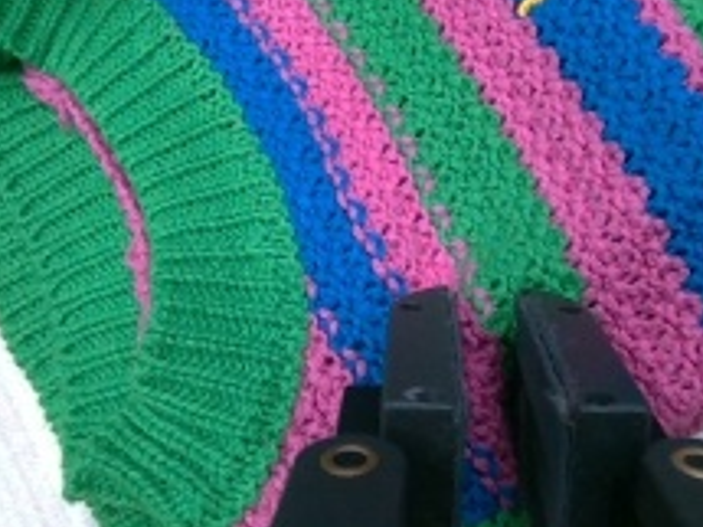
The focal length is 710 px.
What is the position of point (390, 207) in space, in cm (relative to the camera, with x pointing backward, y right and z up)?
(-10.0, 0.6, 0.8)

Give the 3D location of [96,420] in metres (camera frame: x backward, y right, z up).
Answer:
(-0.099, -0.034, -0.021)

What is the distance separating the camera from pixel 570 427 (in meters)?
0.068

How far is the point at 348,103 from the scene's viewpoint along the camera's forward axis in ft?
0.357

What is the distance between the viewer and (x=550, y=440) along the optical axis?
7.3cm

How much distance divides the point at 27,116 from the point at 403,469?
3.90 inches

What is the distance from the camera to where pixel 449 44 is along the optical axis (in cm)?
11.1

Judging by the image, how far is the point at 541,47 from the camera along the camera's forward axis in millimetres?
108

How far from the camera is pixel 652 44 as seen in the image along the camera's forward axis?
102mm

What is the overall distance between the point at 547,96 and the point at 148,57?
0.066 meters

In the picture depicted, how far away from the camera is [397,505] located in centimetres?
6.0

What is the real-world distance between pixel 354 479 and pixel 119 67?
0.089 m

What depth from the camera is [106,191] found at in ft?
0.383

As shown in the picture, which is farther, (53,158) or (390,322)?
(53,158)

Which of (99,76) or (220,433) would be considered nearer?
(220,433)

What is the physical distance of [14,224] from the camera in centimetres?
11.9

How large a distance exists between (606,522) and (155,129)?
0.288ft

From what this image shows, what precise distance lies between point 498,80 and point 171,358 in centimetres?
6.2

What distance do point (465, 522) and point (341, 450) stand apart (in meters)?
0.028

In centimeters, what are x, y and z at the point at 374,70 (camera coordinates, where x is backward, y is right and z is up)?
(-11.1, 0.4, 3.0)
